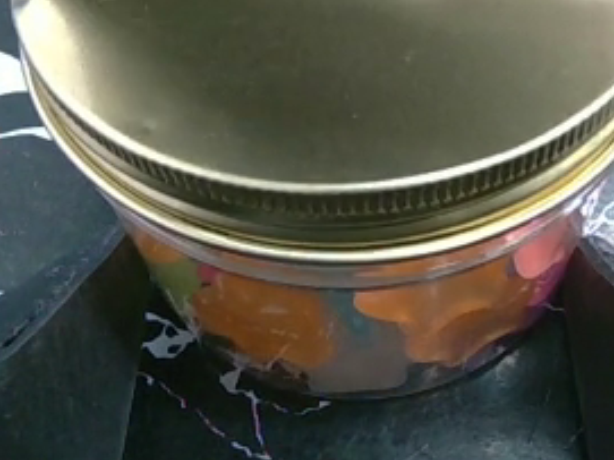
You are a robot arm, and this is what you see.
Between point column 474, row 399 and the candies at column 293, row 329, the lens is nearest to the candies at column 293, row 329.
Between point column 510, row 415 and point column 250, row 16, the lens is nearest to point column 250, row 16.
Between point column 220, row 313 and point column 368, row 173, the lens is nearest to point column 368, row 173.
